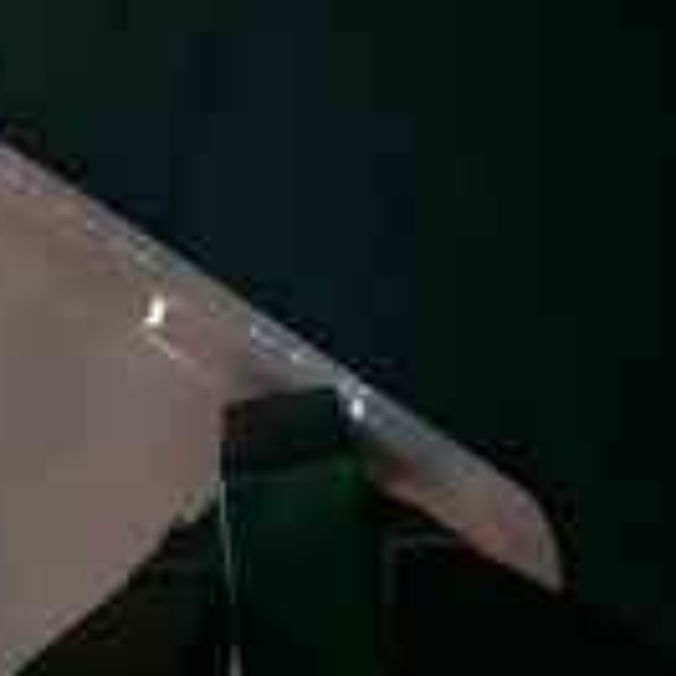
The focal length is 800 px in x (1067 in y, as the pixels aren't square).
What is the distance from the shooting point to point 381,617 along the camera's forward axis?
0.125 meters

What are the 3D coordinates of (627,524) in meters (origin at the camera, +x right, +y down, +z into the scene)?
(0.060, 0.030, 0.172)

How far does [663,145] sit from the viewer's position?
17.0cm

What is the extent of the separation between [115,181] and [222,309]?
2.8 cm

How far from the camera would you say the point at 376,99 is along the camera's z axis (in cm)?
15.8

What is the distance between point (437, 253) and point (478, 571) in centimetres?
6.5

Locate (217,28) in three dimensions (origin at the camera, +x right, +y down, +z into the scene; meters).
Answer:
(-0.023, -0.043, 0.152)

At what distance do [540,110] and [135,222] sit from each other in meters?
0.080

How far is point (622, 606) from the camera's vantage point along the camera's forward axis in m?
0.172

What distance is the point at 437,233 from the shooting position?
0.530ft

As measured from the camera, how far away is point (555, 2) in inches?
6.48

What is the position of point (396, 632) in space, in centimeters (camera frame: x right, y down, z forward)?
(0.9, 3.2, 11.6)

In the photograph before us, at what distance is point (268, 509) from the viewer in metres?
0.112

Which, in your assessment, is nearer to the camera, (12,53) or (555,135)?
(12,53)

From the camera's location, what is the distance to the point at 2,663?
0.481ft

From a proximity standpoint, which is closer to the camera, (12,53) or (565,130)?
(12,53)

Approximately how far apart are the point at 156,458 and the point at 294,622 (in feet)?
0.162

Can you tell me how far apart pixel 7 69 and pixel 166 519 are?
69mm

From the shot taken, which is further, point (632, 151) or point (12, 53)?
point (632, 151)

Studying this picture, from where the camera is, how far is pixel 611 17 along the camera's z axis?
16.7 centimetres

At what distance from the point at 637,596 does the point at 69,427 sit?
120mm
